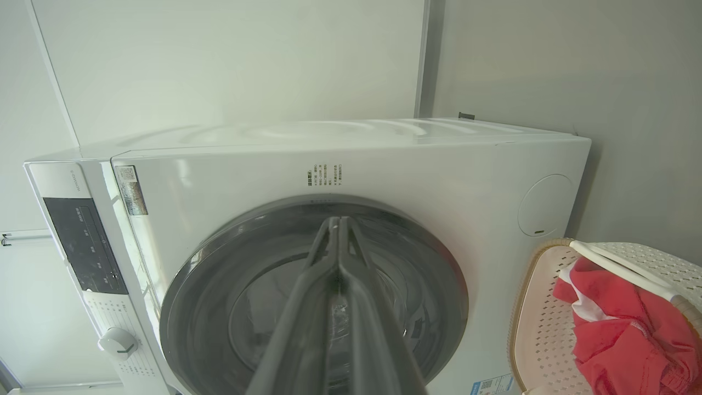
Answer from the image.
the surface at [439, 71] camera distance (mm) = 976
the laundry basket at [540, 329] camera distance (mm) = 466
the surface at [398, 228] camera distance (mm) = 405
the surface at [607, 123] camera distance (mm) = 425
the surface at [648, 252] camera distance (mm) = 314
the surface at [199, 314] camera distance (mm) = 409
